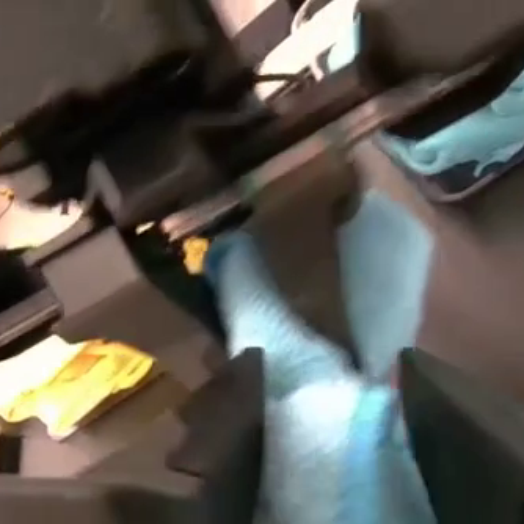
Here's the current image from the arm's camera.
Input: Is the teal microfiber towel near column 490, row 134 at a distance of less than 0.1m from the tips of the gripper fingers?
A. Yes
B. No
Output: B. No
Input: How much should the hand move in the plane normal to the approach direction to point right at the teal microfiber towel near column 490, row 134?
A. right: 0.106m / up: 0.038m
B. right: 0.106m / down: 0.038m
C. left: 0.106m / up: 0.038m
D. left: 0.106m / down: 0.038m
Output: A. right: 0.106m / up: 0.038m
